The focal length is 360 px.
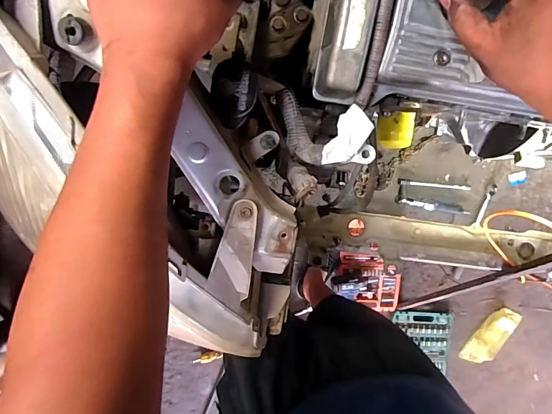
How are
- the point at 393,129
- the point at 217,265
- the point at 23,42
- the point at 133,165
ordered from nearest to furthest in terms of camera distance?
the point at 133,165, the point at 23,42, the point at 217,265, the point at 393,129

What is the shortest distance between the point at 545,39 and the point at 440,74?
0.385 feet

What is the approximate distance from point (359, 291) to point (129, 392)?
1.31m

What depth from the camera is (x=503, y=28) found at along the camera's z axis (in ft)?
1.01

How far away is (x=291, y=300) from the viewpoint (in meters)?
1.42

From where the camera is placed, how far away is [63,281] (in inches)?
7.63

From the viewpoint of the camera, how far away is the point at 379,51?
0.39m

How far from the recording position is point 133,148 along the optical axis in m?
0.22

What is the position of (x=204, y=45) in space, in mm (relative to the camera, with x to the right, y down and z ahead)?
(-52, -116, 257)

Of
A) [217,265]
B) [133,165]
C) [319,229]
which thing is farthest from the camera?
[319,229]

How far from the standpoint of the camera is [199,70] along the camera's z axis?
1.300 feet

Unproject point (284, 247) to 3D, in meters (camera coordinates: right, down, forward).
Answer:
(0.009, 0.042, 0.370)

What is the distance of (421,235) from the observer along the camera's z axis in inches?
35.60

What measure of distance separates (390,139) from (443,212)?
2.888ft

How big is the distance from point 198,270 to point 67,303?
0.17m

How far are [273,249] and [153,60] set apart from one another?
212 mm

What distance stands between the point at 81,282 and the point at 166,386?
5.043 ft

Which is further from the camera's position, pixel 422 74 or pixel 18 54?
pixel 422 74

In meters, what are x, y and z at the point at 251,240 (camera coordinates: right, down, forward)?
(-0.024, 0.033, 0.353)

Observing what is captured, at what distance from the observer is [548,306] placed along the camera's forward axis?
1540 mm

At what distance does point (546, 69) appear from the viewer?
30.5cm

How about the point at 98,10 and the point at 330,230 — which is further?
the point at 330,230
